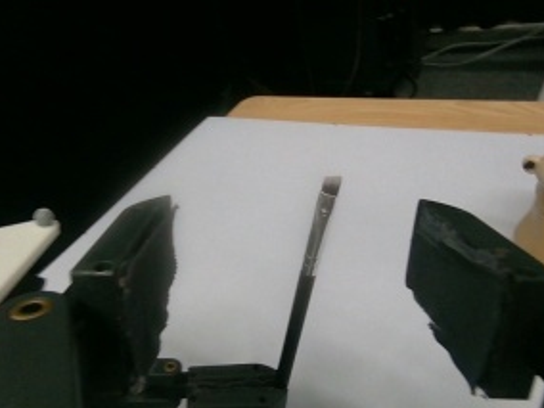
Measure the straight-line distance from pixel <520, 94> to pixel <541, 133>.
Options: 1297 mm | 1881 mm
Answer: 1297 mm
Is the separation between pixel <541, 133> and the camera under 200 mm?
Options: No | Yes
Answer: No
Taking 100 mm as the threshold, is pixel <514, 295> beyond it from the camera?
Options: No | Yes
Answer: No
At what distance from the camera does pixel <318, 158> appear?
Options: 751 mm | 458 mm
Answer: 458 mm
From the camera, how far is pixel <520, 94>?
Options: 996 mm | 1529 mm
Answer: 1529 mm
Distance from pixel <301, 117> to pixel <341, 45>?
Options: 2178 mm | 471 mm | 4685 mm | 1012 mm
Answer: 1012 mm
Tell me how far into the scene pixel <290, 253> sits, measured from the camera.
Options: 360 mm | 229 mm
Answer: 360 mm
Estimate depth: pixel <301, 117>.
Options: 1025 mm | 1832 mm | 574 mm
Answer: 574 mm
